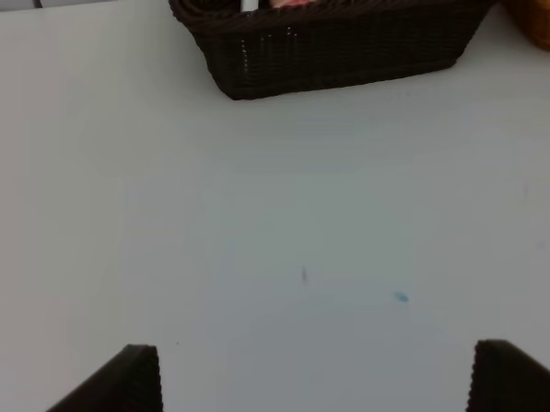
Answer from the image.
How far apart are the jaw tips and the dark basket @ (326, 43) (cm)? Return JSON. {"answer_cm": 41.0}
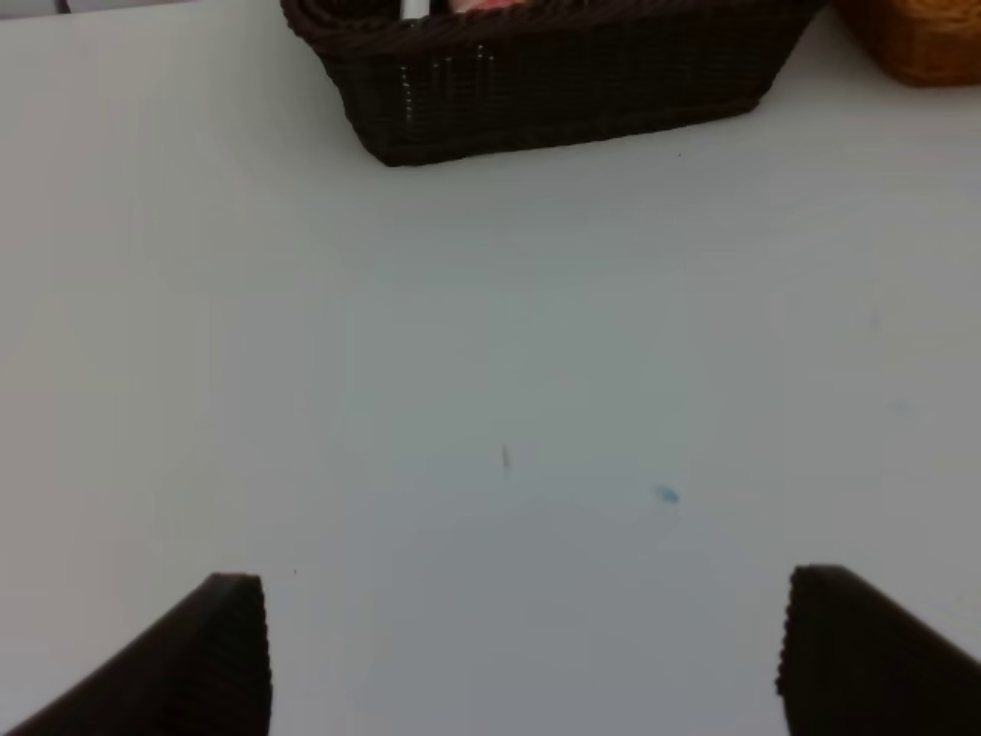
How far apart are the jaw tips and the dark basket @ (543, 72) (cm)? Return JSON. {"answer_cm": 40.9}
